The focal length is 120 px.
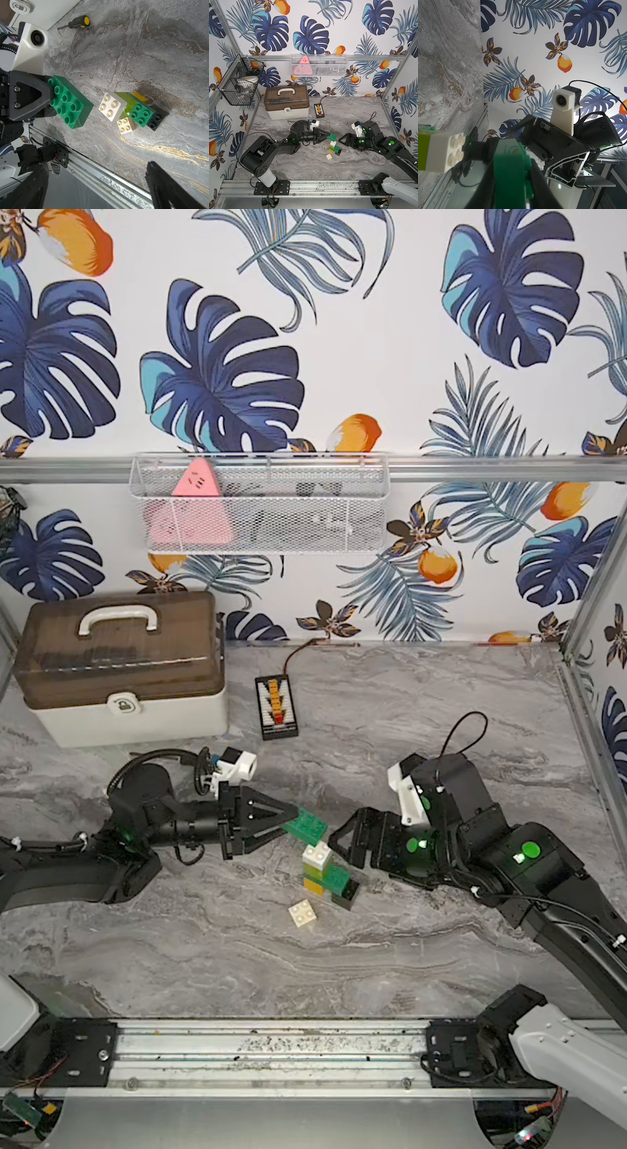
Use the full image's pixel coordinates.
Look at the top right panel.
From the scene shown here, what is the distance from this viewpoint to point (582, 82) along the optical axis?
0.670m

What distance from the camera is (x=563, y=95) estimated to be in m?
0.211

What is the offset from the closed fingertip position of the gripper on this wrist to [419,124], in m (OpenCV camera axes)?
(-0.168, -0.015, 0.090)

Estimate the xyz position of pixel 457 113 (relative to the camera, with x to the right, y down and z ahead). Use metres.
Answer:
(-0.202, 0.026, 0.352)

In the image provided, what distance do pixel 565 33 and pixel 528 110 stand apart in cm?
42.2

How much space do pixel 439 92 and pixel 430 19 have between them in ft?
0.453

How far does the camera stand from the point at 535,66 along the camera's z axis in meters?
0.631

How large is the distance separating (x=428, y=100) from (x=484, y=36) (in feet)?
1.535

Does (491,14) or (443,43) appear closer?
(443,43)

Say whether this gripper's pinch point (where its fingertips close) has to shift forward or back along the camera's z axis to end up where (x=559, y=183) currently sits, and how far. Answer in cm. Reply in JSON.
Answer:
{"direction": "forward", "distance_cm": 11.9}

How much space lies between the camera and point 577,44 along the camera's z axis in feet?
1.969

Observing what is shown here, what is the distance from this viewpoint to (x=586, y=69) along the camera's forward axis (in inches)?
25.43

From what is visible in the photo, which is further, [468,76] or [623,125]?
[623,125]

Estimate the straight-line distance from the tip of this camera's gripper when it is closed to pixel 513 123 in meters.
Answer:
0.655

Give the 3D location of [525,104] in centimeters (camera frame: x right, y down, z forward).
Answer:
(1.5, 0.1, 70.7)

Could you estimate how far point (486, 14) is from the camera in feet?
1.761

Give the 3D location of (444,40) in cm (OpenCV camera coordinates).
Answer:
(-18.2, -13.9, 25.3)

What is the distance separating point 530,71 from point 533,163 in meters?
0.599

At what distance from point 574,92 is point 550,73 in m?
0.452

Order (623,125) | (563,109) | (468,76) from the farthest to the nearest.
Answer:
(623,125) > (468,76) > (563,109)

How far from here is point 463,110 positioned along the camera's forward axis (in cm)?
38.4

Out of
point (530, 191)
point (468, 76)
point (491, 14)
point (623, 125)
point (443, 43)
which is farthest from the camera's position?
point (623, 125)

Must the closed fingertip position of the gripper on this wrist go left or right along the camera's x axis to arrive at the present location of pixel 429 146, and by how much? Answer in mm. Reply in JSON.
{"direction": "left", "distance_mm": 83}

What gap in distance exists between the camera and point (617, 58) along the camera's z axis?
0.632 metres

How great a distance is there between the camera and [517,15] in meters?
0.545

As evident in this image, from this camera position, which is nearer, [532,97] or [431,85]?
[431,85]

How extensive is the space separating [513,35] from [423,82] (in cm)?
48.7
